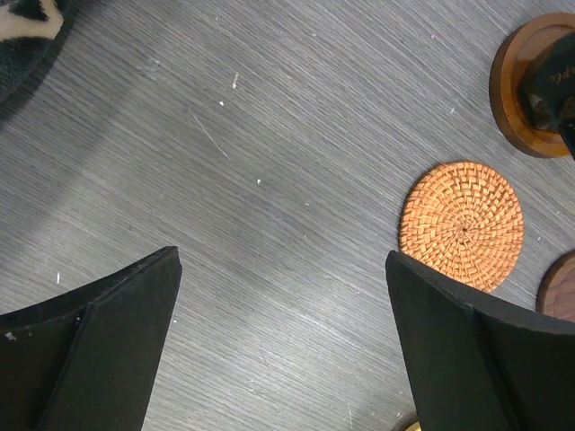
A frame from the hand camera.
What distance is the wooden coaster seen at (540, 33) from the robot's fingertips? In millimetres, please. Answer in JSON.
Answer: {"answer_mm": 272}
